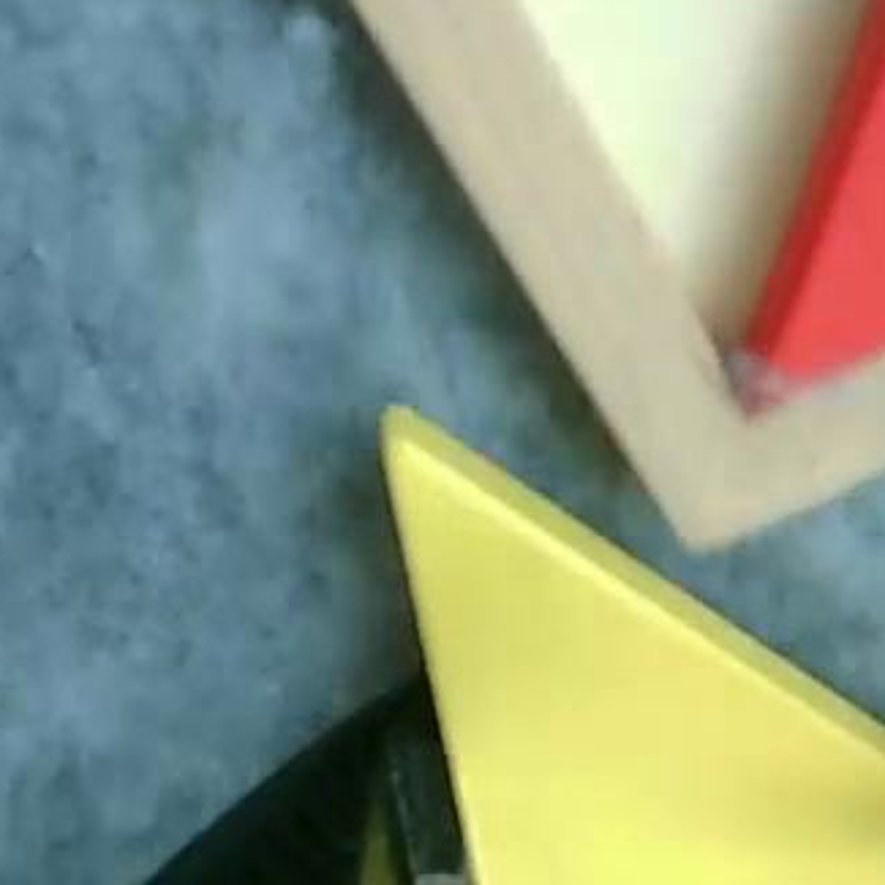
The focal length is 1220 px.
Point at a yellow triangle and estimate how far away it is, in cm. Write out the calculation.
Pixel: (698, 834)
Edge pixels: (459, 792), (856, 708)
Size in pixels = √((856 - 459)² + (792 - 708)²) = 406 px
True size ≈ 3.6 cm
Distance = focal length · true size / size in pixels = 1220 · 3.6 / 406 = 10.8 cm
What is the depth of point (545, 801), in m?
0.108
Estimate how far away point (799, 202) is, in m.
0.091
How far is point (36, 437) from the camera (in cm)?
10.8
